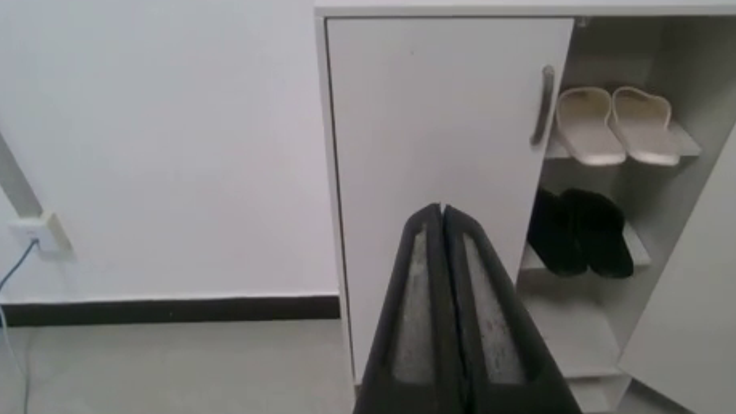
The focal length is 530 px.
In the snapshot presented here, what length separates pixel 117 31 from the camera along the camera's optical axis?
2.820ft

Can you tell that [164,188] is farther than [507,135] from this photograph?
Yes

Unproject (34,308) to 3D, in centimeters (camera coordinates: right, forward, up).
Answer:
(-75.2, 122.2, -23.2)

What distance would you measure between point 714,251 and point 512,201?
0.327 metres

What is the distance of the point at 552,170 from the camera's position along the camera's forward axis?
1.009m

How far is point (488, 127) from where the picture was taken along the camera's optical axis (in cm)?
62.3

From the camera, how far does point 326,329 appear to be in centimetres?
122.8

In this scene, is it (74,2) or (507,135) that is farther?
(74,2)

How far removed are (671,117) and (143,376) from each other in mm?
1138

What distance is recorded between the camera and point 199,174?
1016 mm

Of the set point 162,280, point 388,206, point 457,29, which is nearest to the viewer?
point 457,29

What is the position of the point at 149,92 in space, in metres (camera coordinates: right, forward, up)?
(-0.362, 0.919, 0.189)

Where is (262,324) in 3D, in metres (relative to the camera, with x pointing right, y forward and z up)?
(-0.248, 1.245, -0.279)

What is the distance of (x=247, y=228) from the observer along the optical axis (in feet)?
3.597

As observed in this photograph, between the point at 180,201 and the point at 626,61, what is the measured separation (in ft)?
2.790

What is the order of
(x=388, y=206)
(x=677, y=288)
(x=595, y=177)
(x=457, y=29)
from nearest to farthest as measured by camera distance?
1. (x=457, y=29)
2. (x=388, y=206)
3. (x=677, y=288)
4. (x=595, y=177)

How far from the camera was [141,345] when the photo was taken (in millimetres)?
1205

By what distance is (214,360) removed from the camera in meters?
1.174

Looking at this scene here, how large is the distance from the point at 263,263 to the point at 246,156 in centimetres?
27.1

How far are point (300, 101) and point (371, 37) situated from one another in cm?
39.2

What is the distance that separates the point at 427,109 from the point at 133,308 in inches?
36.29

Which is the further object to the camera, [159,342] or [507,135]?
[159,342]

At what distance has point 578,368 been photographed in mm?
963
